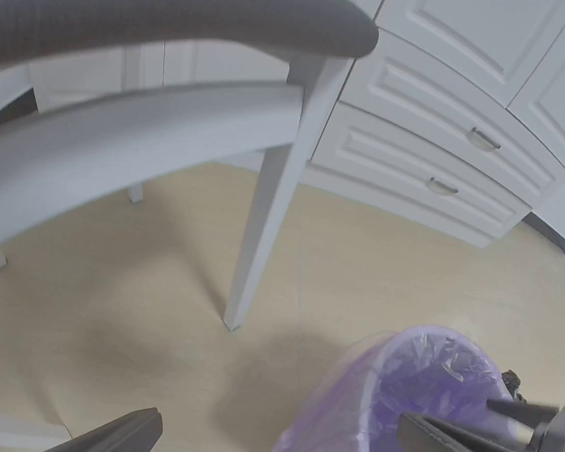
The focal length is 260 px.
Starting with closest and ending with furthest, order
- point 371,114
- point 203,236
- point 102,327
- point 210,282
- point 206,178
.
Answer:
point 102,327 < point 210,282 < point 203,236 < point 371,114 < point 206,178

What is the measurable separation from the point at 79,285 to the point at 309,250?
1.605 ft

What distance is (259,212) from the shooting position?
246 mm

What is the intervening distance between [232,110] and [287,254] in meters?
0.469

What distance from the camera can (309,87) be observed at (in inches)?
6.47

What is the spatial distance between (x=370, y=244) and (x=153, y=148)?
0.660 meters

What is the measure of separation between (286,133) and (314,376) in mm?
398

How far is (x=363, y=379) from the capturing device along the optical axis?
192 millimetres

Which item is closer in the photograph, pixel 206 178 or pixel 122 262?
pixel 122 262

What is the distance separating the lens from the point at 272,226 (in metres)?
0.259

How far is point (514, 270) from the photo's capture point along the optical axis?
0.933 meters

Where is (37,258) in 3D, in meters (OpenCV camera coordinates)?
(-0.486, 0.037, 0.398)

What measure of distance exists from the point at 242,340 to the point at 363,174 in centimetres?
55.9

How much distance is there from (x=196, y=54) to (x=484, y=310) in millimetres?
1043

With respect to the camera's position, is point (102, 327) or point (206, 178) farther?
point (206, 178)

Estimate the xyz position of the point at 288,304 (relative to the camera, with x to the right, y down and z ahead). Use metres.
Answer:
(0.011, 0.152, 0.494)

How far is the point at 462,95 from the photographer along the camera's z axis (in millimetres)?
539

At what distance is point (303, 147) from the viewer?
7.84 inches

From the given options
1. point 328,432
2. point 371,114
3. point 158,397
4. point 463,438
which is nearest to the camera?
point 463,438

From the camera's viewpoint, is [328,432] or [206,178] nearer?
[328,432]

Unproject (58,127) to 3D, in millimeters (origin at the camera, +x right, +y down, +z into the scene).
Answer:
(-75, -38, 72)

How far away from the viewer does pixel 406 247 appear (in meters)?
0.742

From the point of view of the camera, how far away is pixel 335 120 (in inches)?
24.96
